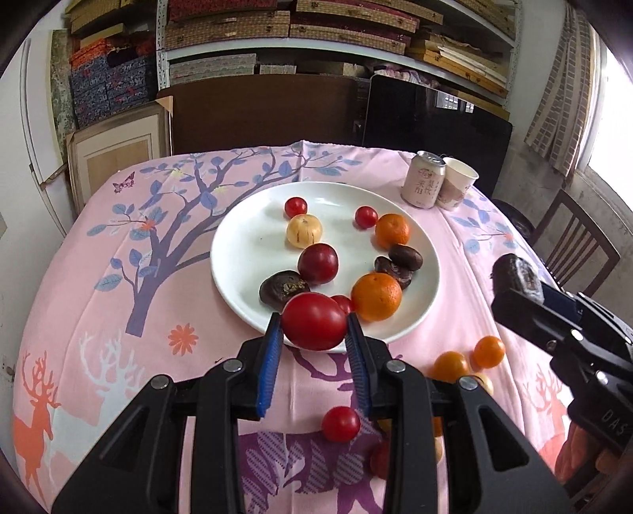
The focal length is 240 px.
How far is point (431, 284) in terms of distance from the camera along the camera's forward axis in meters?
0.237

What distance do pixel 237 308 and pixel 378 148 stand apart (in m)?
0.523

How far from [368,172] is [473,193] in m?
0.251

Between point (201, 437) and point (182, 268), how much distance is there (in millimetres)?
248

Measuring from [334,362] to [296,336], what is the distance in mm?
113

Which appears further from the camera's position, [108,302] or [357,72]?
[357,72]

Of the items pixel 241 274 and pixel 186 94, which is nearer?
pixel 241 274

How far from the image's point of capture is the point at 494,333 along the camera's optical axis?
0.748 feet

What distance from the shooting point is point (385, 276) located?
0.214 metres

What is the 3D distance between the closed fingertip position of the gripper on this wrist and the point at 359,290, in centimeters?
9.1

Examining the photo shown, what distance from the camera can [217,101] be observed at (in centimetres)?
81.8

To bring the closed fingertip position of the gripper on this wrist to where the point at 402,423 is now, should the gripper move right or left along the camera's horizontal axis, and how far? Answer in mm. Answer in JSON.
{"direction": "right", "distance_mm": 24}

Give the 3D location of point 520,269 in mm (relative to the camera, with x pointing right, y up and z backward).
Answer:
(106, -4, -91)

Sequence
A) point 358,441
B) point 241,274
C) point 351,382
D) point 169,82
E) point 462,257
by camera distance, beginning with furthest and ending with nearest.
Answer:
point 169,82, point 462,257, point 241,274, point 351,382, point 358,441

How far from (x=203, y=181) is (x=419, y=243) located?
0.368m

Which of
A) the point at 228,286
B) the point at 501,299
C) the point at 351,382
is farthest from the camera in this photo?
the point at 228,286

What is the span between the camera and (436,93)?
0.815 metres

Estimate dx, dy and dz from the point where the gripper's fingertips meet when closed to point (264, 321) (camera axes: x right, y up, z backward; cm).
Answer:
(-4.1, -1.6, -6.6)

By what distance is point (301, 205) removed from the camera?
312mm

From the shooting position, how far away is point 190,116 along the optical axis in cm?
82.4

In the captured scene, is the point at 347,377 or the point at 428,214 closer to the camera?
the point at 347,377

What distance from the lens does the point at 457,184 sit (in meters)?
0.355

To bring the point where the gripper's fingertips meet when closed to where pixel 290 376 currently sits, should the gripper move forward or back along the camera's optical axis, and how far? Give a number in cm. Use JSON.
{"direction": "forward", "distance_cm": 5.9}

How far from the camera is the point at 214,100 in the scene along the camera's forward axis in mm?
812

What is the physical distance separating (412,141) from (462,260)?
35.94 inches

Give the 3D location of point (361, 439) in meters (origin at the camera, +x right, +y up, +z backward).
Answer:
(0.039, -0.145, -0.156)

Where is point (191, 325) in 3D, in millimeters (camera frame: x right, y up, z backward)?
(-118, -64, -210)
